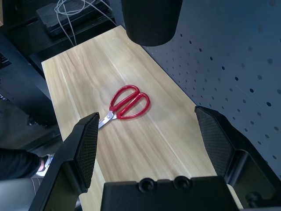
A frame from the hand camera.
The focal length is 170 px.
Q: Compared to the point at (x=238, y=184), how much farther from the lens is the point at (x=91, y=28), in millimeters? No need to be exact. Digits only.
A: 793
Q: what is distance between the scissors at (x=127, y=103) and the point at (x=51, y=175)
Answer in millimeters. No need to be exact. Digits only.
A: 336
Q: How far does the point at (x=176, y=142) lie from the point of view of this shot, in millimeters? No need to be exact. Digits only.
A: 337
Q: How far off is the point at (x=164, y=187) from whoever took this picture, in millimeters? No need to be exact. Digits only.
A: 63
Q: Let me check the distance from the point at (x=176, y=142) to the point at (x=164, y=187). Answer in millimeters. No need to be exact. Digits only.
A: 285
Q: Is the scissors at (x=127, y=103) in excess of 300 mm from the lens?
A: Yep.
